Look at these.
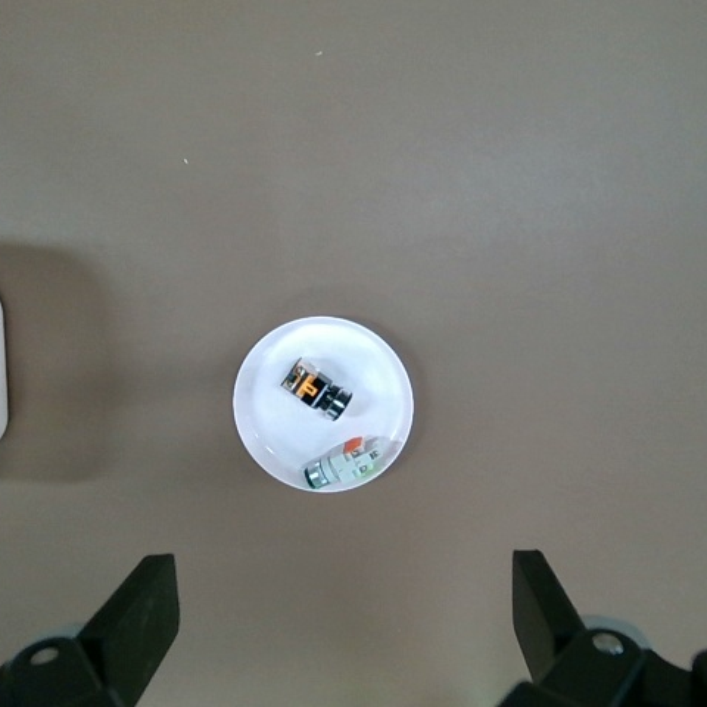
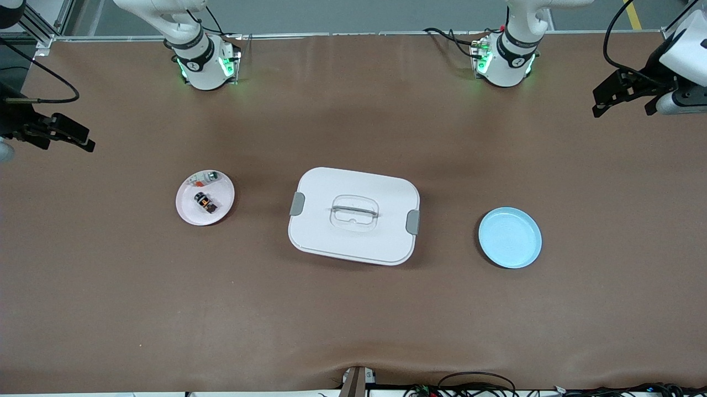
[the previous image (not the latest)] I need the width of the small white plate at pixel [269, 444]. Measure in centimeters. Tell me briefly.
Roughly 18.5 centimetres.

